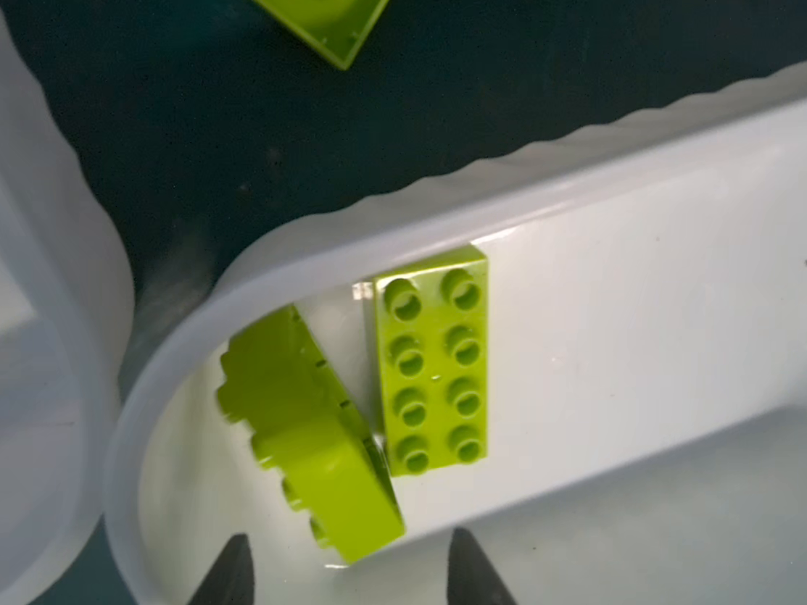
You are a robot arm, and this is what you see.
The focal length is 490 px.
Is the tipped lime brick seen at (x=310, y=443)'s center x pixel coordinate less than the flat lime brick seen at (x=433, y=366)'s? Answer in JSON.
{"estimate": "yes"}
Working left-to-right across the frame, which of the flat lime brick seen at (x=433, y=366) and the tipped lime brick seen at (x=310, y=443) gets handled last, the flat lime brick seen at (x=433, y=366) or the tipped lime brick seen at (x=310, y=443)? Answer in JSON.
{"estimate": "the flat lime brick"}
